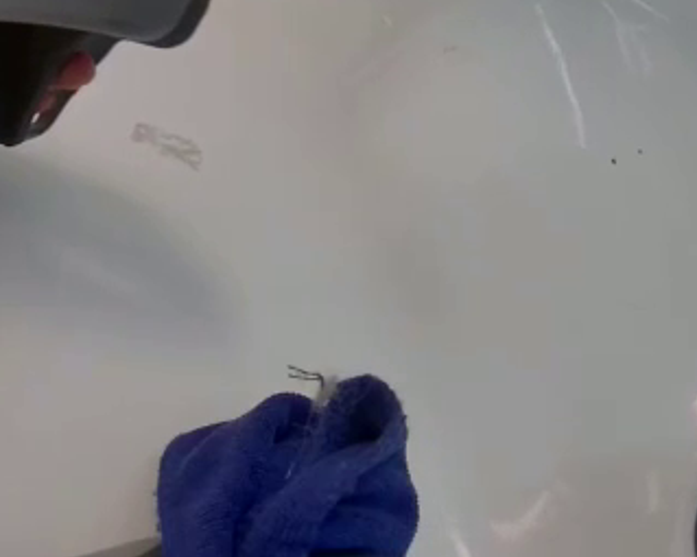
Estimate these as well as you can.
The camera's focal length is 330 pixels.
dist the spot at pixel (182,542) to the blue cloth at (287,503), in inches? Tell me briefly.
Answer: My estimate is 1.2 inches.
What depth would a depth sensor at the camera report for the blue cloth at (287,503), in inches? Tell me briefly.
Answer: Roughly 2.7 inches from the viewpoint.
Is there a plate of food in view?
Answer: no
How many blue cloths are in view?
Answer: one
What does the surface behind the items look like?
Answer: smooth, shiny and whitish
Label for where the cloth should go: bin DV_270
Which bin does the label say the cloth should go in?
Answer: DV_270
